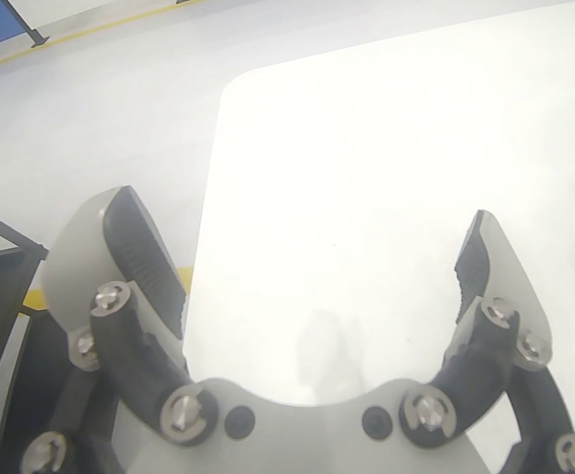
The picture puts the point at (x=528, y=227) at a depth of 24 cm.
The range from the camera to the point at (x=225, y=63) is 190 cm.
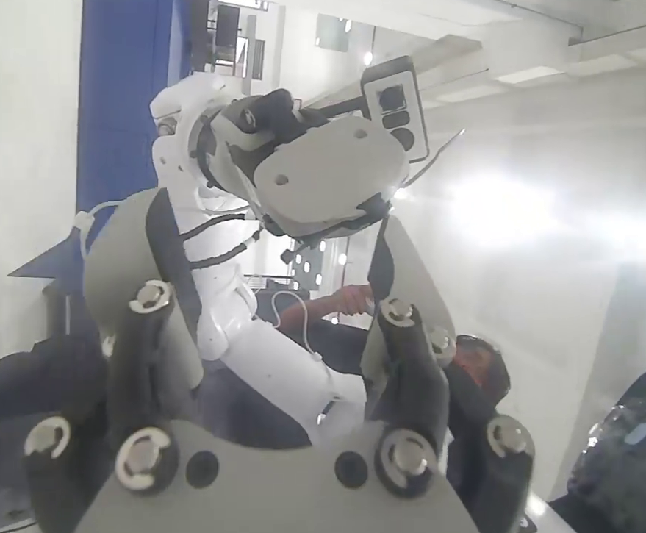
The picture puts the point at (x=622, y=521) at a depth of 37 cm.
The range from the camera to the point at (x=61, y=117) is 47 cm.
